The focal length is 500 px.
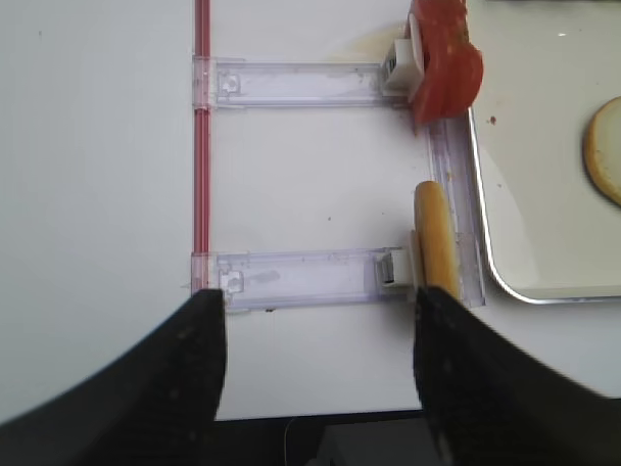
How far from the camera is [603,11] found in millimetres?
386

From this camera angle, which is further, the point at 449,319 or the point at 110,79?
the point at 110,79

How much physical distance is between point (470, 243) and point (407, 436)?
13.2 centimetres

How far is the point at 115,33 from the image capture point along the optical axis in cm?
35.6

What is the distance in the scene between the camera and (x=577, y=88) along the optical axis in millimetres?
371

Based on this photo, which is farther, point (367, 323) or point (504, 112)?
point (504, 112)

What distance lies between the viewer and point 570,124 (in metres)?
0.365

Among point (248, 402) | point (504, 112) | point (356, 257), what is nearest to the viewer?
point (248, 402)

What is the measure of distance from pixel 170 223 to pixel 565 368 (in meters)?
0.276

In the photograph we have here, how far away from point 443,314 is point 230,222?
249 mm

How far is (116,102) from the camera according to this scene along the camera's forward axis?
34.6 cm

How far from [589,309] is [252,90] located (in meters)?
0.276

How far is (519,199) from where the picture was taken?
35.1 centimetres

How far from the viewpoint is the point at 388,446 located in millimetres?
326

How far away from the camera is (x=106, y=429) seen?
0.064 m

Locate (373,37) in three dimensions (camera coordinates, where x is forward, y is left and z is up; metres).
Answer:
(0.370, -0.047, 0.147)

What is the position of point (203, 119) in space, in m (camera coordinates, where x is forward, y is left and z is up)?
(0.348, 0.075, 0.080)

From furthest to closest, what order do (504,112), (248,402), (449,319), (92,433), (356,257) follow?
(504,112), (356,257), (248,402), (449,319), (92,433)

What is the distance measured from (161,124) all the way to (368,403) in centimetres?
23.0

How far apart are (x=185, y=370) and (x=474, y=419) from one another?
0.163 ft

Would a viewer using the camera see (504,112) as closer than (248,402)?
No

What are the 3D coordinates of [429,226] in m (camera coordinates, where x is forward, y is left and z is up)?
(0.255, -0.061, 0.003)

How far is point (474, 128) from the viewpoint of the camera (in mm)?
343
